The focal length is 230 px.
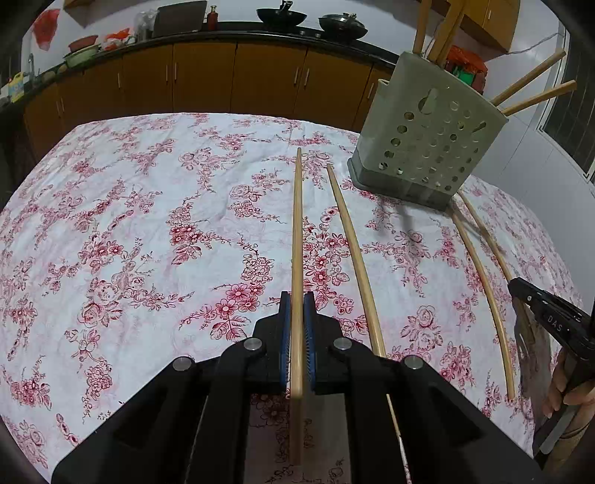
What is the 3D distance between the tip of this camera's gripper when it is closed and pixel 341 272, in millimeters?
40

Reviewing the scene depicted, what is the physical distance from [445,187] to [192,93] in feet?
4.589

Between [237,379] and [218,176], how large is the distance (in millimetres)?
174

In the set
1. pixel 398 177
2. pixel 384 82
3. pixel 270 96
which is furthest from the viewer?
pixel 270 96

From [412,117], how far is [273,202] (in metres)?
0.141

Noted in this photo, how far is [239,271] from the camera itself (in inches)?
5.44

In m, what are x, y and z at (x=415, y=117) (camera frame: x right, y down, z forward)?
(0.101, -0.106, 0.156)

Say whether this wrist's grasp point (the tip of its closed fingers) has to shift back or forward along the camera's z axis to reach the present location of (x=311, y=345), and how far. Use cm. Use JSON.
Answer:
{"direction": "back", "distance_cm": 5.2}

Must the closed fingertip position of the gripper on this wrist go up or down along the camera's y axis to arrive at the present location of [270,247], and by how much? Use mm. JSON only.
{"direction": "up", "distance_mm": 31}

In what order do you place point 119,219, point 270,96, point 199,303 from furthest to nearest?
point 270,96 → point 119,219 → point 199,303

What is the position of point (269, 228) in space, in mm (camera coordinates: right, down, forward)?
(-20, -10, 165)

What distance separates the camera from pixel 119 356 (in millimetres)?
86

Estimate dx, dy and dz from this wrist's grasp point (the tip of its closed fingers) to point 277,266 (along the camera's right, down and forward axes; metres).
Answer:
(-0.012, -0.019, 0.015)

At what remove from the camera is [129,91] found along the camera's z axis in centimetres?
91.8

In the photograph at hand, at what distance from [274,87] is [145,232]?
1.278 m

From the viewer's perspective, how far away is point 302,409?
0.094 m

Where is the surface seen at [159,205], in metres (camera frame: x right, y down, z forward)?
(-0.109, -0.029, 0.157)

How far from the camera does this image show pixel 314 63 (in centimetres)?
97.3

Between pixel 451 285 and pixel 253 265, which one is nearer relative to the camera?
pixel 253 265

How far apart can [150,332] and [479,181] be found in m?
0.577

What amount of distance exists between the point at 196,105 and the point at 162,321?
1425 mm

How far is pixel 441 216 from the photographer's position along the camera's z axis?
0.754 ft

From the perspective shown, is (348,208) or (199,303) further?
(348,208)

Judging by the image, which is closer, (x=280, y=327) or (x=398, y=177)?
(x=280, y=327)

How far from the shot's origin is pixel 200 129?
0.805ft

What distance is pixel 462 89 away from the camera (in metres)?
0.121

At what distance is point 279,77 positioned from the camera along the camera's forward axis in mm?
1034
